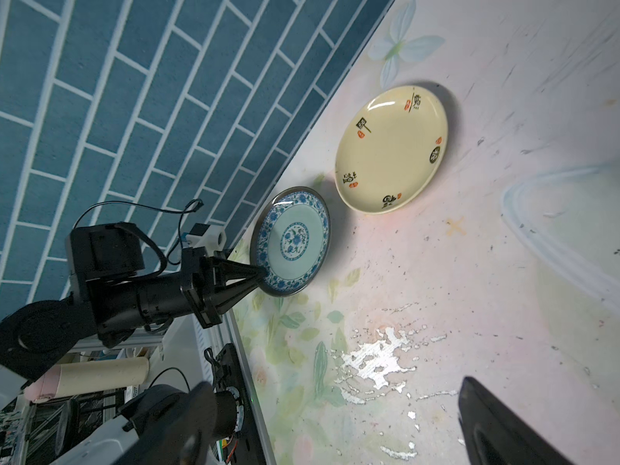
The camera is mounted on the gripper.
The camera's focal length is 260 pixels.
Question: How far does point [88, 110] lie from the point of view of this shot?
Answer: Approx. 36 centimetres

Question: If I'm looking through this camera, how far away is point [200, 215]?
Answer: Approx. 53 centimetres

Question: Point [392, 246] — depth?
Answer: Approx. 30 centimetres

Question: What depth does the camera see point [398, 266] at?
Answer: Approx. 29 centimetres

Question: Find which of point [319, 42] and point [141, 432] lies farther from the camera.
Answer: Point [319, 42]

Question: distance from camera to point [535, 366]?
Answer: Approx. 19 centimetres

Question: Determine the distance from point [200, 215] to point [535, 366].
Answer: Approx. 54 centimetres

